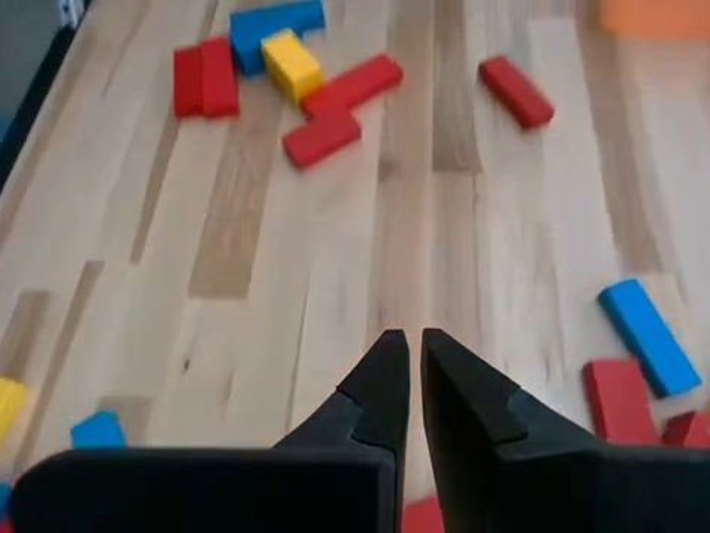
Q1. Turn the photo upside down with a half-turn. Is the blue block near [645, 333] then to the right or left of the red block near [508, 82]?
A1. left

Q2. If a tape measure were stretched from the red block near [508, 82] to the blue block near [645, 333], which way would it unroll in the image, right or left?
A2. right

